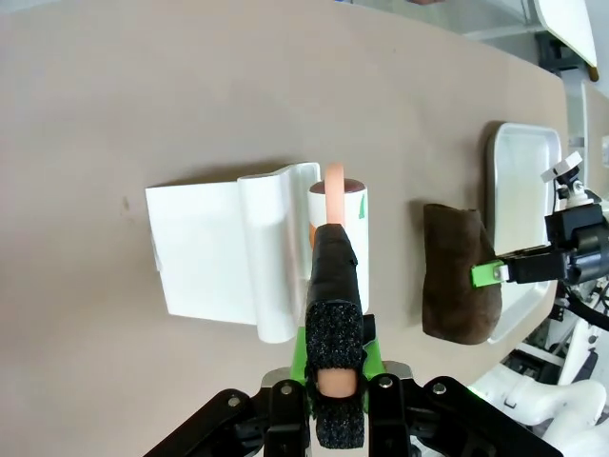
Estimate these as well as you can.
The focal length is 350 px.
Pick the nearer of pixel x=316, y=365 and pixel x=215, y=167. Reply in plain English. -> It looks like pixel x=316, y=365 is nearer.
Pixel x=286, y=418 is less than 2 in from camera, true? -> nope
is pixel x=327, y=204 nearer to camera compared to pixel x=230, y=59 -> yep
Please report the distance between the lens and pixel x=161, y=268. In inches, please. Reply in plain English. -> Roughly 9.9 in.
Depth of pixel x=16, y=284 from the viewer (inches)? Reply in plain English. -> It's roughly 7.7 in from the lens.
I'd like to know the distance between pixel x=316, y=365 and pixel x=286, y=418. In inches, please. Reply in plain English. -> I'd say 1.0 in.
